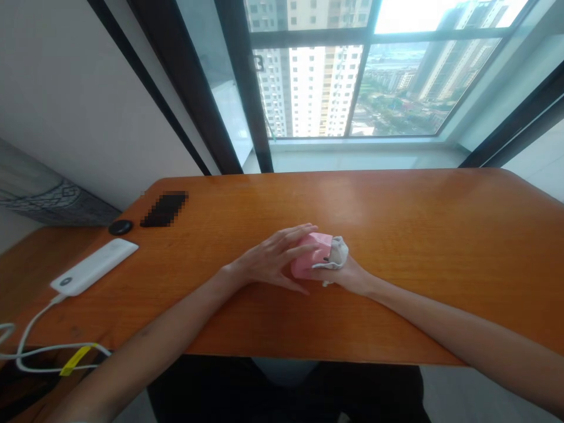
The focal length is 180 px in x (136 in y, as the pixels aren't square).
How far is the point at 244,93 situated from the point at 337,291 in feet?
2.349

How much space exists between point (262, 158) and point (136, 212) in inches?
19.21

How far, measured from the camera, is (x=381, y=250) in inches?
15.01

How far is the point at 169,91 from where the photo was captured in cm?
47.7

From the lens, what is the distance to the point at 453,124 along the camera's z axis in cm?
166.3

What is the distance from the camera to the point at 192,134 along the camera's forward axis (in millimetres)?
578

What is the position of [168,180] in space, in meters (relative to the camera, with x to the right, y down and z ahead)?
(-0.422, -0.156, 0.709)

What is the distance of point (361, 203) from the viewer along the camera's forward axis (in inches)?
19.18

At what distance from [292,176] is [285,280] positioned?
1.512 feet

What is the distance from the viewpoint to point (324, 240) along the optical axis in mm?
310

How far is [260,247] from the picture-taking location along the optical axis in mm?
344

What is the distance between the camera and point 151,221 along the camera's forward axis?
0.532 meters

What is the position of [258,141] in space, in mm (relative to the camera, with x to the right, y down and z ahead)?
(-82, -337, 658)

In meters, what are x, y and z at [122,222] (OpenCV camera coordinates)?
(-0.450, 0.043, 0.547)

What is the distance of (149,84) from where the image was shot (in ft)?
1.419

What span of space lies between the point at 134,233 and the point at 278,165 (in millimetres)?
1903

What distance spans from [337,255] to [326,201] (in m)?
0.263

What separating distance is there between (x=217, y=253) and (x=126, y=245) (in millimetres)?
230
